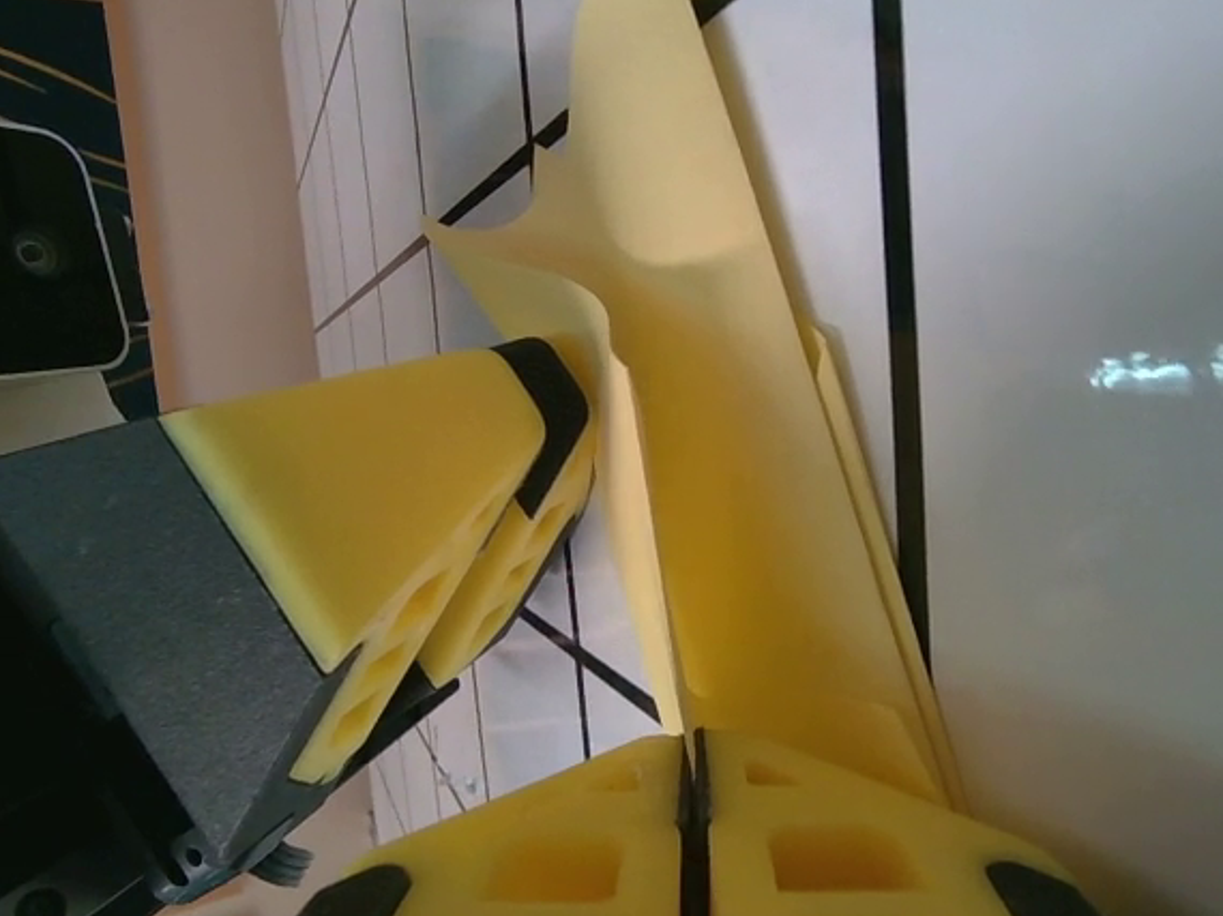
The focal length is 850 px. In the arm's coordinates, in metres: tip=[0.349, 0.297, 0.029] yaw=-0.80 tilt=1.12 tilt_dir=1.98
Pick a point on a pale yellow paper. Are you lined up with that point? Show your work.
Pale yellow paper: at (786, 636)
Spot straight below the gripper: (801, 747)
Gap right in the picture ~ -0.004 m
Gap up in the picture ~ 0.012 m
Picture right, in the arm's axes = (cos(yaw), sin(yaw)) = (cos(-0.80), sin(-0.80)) = (0.697, -0.717)
Picture up, in the arm's axes = (-sin(yaw), cos(yaw)) = (0.717, 0.697)
Move = gap right * picture right + gap up * picture up = -0.004 * (0.697, -0.717) + 0.012 * (0.717, 0.697) = (0.006, 0.011) m
New position = tip + move = (0.349, 0.297) + (0.006, 0.011) = (0.355, 0.308) m
Length of the move = sqrt(0.006**2 + 0.011**2) = 0.013 m
Lined up (within 0.02 m)? 0.013 < 0.02, so yes
